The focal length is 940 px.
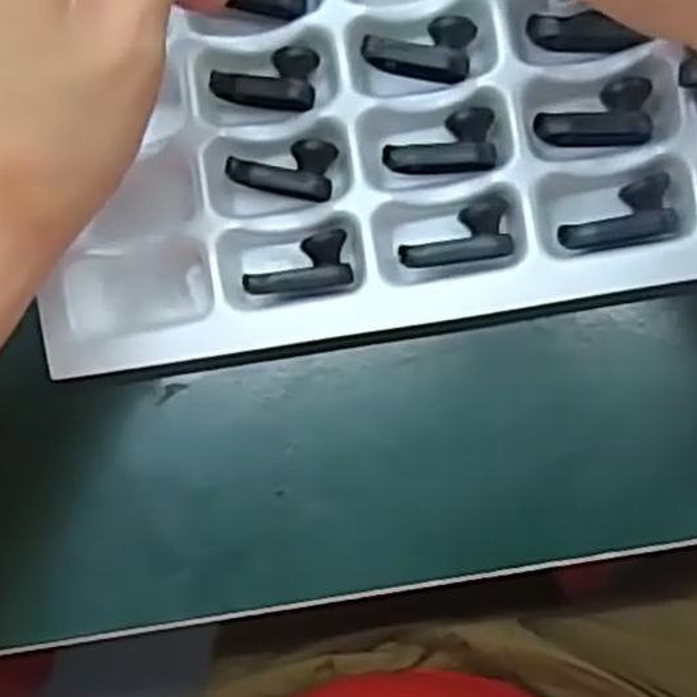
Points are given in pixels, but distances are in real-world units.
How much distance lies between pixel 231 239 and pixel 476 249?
0.079 m

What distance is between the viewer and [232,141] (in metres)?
0.315

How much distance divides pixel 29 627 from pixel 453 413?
166 millimetres

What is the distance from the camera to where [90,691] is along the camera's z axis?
3.612ft

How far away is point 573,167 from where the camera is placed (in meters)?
0.297

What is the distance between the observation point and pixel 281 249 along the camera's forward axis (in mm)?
316

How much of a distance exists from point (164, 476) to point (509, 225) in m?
0.142

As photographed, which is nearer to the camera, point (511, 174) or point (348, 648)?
point (511, 174)

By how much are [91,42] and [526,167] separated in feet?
0.442

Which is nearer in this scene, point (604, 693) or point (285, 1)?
point (285, 1)

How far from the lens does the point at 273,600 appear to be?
12.14 inches

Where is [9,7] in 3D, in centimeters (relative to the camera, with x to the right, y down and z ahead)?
(-8.0, -8.1, 23.0)

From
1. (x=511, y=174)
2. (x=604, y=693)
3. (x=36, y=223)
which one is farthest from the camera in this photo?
(x=604, y=693)

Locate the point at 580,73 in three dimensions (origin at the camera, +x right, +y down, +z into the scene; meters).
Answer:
(0.072, -0.085, 0.301)

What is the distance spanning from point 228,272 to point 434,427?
0.086 meters

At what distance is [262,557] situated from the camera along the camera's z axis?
0.310 meters

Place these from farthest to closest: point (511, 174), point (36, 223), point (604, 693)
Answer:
point (604, 693), point (511, 174), point (36, 223)

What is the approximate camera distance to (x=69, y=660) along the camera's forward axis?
1.085m

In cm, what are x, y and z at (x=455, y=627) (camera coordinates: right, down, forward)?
(5.6, 14.6, 48.3)

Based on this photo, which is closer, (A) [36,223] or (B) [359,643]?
(A) [36,223]

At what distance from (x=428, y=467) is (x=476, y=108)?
11.7cm

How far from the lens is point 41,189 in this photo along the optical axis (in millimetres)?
245

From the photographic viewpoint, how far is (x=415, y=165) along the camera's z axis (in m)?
0.308
